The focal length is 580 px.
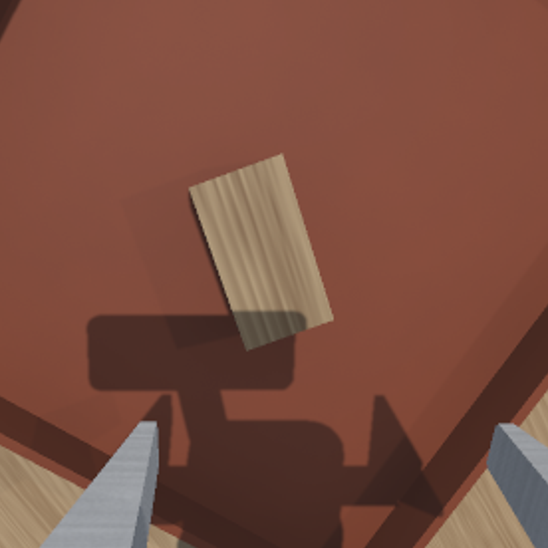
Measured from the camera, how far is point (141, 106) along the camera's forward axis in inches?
7.63

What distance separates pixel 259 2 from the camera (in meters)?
0.195

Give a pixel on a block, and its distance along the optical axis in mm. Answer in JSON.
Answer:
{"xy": [263, 251], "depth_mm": 183}

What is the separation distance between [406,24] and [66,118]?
115 millimetres

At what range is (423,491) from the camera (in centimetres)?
21.8

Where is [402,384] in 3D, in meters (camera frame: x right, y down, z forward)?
(0.048, 0.042, 0.220)

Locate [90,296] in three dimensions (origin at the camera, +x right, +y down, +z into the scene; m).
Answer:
(-0.065, 0.008, 0.199)

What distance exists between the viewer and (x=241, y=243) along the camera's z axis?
0.597 feet

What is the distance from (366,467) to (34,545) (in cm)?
13.5

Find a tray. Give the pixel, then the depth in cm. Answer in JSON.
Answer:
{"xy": [398, 100], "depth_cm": 20.6}

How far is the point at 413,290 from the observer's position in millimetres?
216

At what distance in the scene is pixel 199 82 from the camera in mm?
196

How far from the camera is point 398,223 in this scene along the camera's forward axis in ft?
0.695

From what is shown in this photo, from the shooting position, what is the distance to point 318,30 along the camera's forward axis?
0.199 metres
